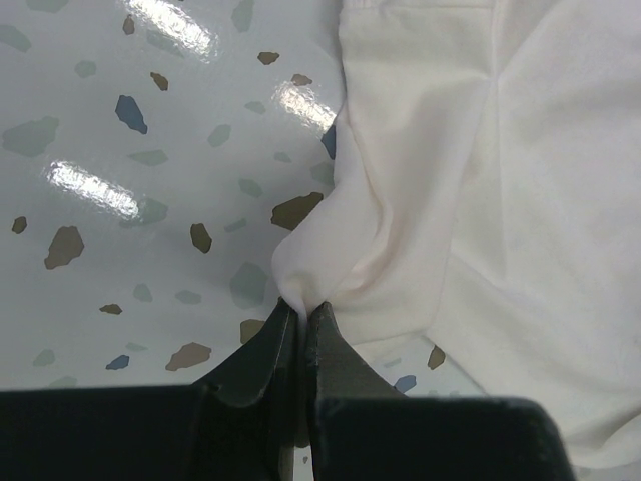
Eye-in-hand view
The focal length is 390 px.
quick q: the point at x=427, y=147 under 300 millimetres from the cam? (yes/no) Yes
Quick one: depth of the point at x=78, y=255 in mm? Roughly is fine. 165 millimetres
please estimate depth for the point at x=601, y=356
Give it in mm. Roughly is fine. 268 millimetres
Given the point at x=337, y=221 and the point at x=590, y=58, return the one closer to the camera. The point at x=337, y=221
